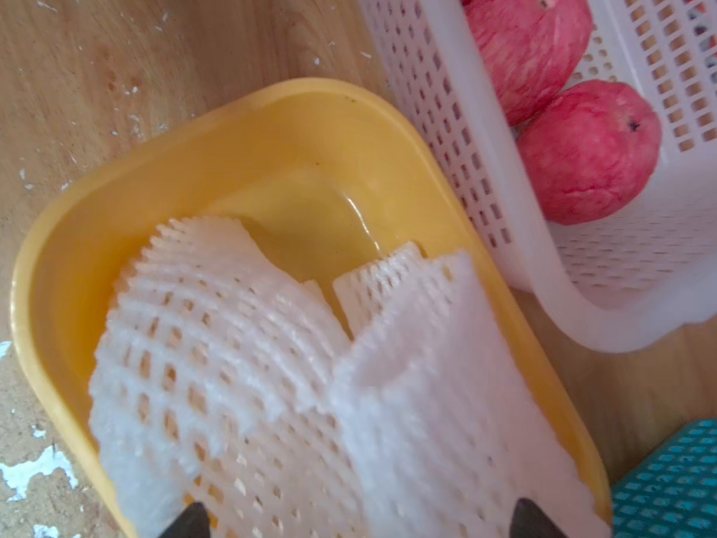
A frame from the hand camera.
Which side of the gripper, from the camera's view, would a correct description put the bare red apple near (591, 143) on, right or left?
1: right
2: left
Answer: 1
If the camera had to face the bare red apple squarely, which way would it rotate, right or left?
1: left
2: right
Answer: 2
